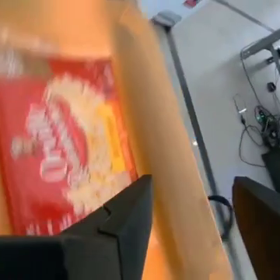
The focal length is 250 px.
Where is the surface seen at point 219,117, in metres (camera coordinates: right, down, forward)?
(0.601, -0.172, 1.841)

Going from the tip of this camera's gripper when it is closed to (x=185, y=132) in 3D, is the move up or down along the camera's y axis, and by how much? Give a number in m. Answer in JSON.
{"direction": "up", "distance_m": 0.025}

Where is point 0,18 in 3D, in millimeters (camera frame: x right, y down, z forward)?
(-109, -96, 212)

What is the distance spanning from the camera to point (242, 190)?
0.292 ft

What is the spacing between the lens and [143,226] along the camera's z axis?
0.279 ft

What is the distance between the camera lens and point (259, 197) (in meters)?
0.078

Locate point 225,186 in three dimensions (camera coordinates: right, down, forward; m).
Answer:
(0.574, 0.316, 1.639)

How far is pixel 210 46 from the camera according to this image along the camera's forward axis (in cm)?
207.4

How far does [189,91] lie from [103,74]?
1558 mm

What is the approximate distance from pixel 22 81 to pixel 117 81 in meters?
0.093

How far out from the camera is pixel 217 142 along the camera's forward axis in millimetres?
1736

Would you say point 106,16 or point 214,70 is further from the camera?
point 214,70

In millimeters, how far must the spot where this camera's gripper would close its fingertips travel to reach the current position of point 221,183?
1632

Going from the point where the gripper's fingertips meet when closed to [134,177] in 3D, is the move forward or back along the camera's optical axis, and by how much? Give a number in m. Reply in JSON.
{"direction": "forward", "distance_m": 0.119}

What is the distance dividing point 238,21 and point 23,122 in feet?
9.595

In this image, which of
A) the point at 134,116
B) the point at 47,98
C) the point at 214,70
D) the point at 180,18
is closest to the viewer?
the point at 47,98

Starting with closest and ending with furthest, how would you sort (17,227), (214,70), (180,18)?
(17,227) → (180,18) → (214,70)

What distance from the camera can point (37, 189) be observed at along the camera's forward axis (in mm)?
174

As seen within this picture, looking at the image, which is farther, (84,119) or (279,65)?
(279,65)

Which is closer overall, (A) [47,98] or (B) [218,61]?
(A) [47,98]

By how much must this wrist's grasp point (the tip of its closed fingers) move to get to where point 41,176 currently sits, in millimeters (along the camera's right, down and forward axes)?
(-88, 5, 70)

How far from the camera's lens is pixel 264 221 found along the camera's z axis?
7.4 cm

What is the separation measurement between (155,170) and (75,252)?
200 millimetres

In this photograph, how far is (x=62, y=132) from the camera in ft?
0.638

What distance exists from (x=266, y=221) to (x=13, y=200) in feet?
0.500

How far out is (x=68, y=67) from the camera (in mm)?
217

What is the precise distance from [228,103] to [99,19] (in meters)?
1.893
